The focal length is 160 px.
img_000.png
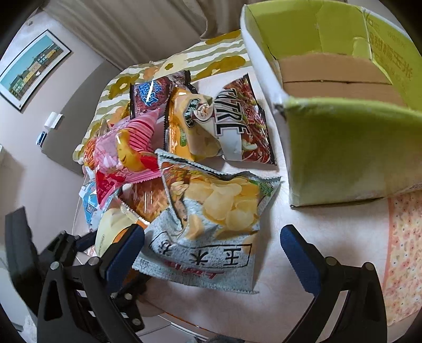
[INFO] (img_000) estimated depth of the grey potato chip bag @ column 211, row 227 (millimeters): 105
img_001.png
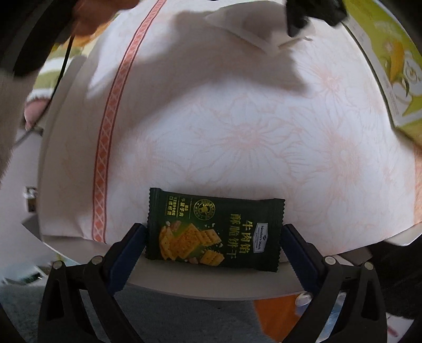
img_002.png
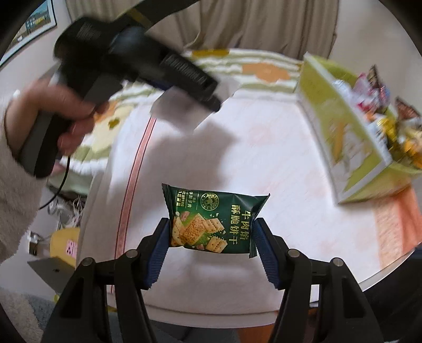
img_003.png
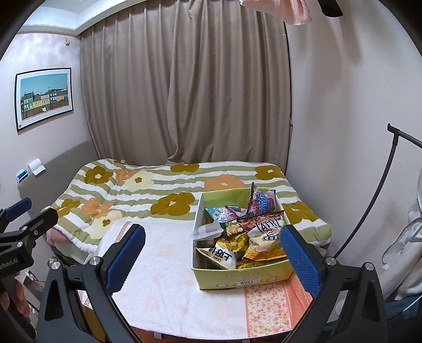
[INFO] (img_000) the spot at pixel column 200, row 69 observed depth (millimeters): 706
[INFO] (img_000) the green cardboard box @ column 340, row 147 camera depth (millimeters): 44
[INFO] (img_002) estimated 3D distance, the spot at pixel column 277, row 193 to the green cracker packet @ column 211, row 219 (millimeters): 143
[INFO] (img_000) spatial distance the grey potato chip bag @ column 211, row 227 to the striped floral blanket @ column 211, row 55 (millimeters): 980
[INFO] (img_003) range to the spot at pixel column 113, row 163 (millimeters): 1508
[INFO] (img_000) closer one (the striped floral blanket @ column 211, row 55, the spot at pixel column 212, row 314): spot at pixel column 212, row 314
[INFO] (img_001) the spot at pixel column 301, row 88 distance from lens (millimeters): 93
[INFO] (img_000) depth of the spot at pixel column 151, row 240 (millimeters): 107
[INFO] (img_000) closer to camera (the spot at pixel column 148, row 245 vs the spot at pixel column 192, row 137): spot at pixel column 148, row 245
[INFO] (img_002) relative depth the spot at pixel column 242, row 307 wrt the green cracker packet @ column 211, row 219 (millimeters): 34
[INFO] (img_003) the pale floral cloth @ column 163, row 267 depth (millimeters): 430
